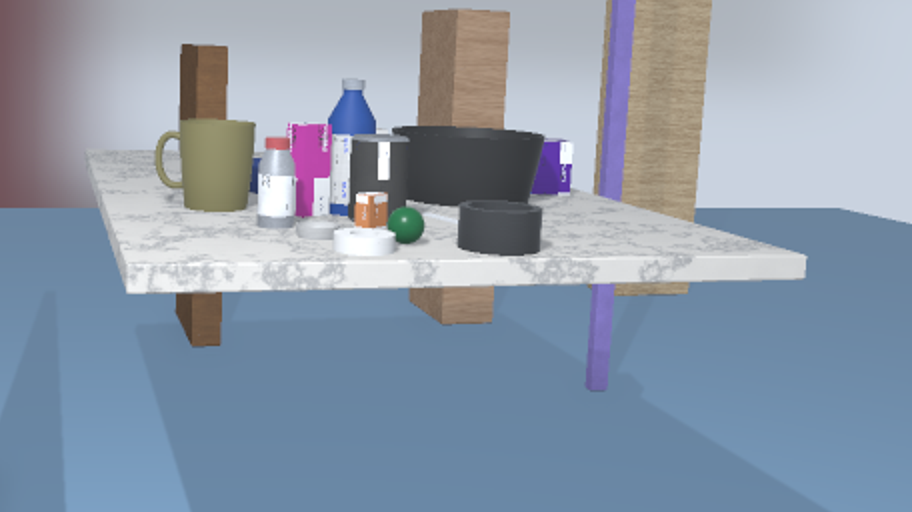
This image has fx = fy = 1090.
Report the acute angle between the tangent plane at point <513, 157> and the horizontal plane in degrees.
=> about 80°
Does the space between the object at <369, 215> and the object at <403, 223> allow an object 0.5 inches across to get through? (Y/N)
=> Y
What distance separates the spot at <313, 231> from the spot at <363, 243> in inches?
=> about 4.0 inches
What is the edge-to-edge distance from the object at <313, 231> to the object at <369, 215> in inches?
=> about 0.6 inches
